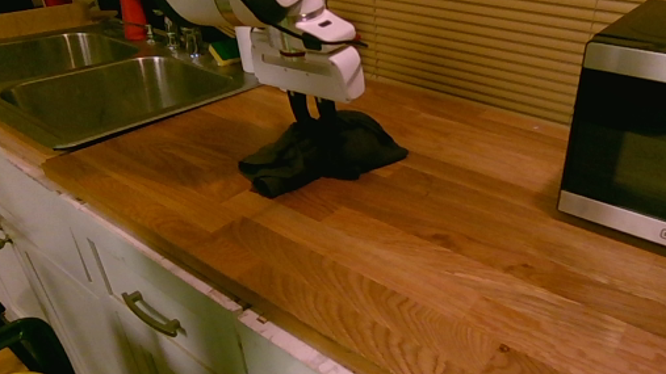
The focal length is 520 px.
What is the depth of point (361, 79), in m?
0.726
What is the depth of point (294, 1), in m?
0.626
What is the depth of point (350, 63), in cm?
70.4
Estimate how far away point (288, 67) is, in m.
0.765
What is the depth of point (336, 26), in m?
0.701
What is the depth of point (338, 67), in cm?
69.5
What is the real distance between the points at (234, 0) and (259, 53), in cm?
20.0
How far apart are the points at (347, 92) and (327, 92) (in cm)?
4.1
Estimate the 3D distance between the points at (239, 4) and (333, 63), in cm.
14.6
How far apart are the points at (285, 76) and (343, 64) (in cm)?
12.7
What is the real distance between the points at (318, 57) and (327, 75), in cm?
3.1
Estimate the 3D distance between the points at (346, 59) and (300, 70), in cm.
9.0
